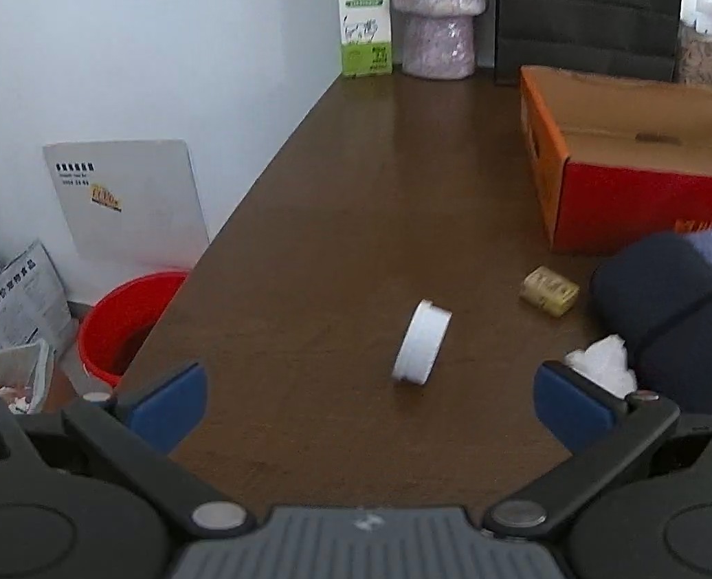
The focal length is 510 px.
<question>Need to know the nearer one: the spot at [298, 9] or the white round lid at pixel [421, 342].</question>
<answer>The white round lid at pixel [421, 342] is the nearer one.</answer>
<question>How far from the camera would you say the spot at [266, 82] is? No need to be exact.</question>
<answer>Depth: 831 millimetres.</answer>
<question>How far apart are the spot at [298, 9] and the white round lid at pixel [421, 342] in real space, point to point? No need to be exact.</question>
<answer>They're about 697 millimetres apart.</answer>
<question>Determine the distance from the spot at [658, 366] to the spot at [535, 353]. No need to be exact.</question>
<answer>That's roughly 72 millimetres.</answer>
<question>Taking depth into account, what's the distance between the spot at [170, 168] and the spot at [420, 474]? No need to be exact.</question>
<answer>The distance is about 929 millimetres.</answer>
